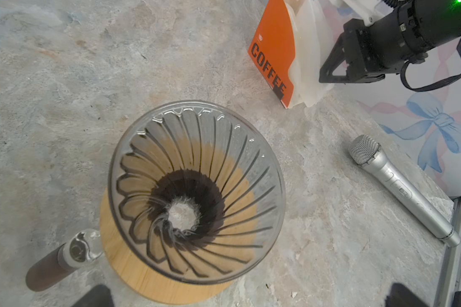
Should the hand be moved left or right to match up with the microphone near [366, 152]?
right
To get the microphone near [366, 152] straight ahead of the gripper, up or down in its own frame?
down
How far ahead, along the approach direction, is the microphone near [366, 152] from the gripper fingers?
34 cm
